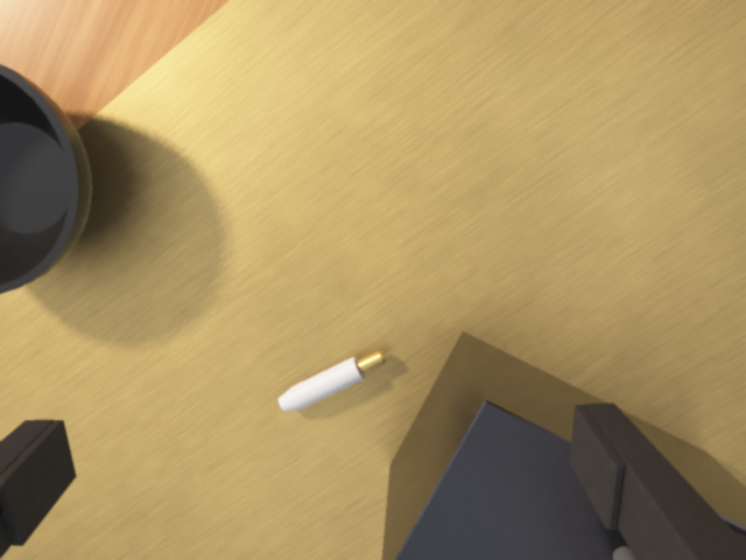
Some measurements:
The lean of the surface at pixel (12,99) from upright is 41 deg.
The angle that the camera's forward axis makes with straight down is 11 deg.
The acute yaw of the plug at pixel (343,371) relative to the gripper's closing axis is 26 deg.
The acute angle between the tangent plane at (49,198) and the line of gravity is 90 deg.
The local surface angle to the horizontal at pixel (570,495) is 0 deg.
